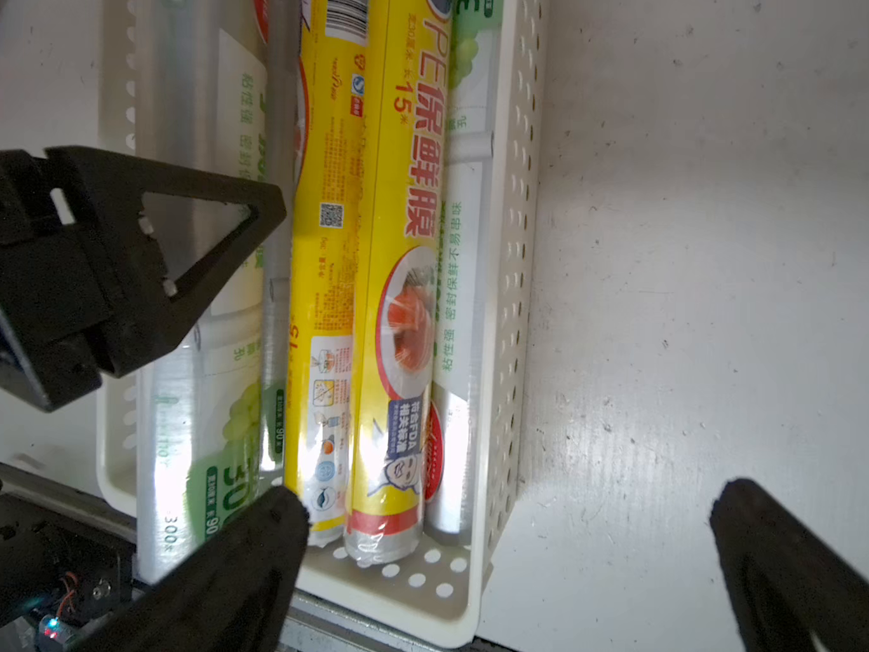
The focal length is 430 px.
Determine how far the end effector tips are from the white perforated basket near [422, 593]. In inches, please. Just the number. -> 5.8
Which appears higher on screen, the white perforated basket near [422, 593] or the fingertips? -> the fingertips
